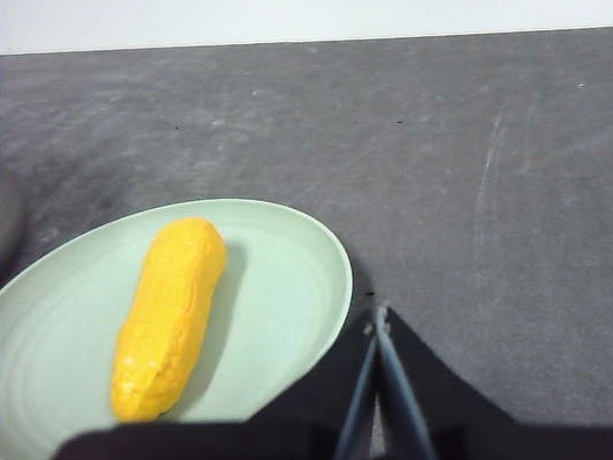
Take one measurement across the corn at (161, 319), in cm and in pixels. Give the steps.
True span ≈ 3.7 cm
Edges: (130, 311), (204, 332)
Span in the image = √((204 − 130)² + (332 − 311)²) = 77 px
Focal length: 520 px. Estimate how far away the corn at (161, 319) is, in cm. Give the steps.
Distance = focal length × true span ÷ span in the image = 520 × 3.7 ÷ 77 = 25.0 cm
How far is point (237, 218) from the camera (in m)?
0.358
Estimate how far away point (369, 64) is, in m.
0.663
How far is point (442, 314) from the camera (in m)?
0.294
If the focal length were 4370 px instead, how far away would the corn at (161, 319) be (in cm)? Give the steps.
Distance = focal length × true span ÷ span in the image = 4370 × 3.7 ÷ 77 = 210.0 cm
